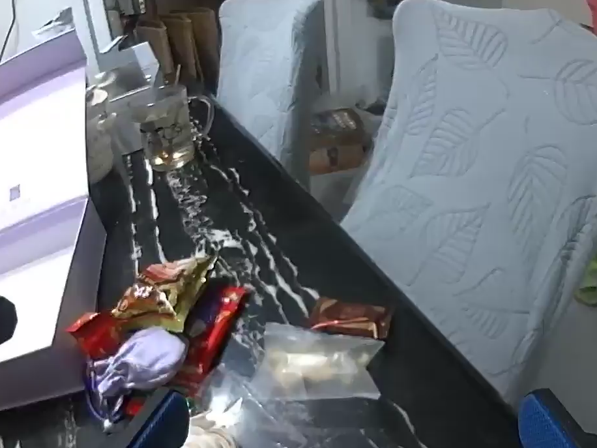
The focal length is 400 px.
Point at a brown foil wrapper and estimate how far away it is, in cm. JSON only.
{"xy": [335, 316], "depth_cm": 30.7}
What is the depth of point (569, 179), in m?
0.413
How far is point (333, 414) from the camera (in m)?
0.263
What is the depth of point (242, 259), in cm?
38.0
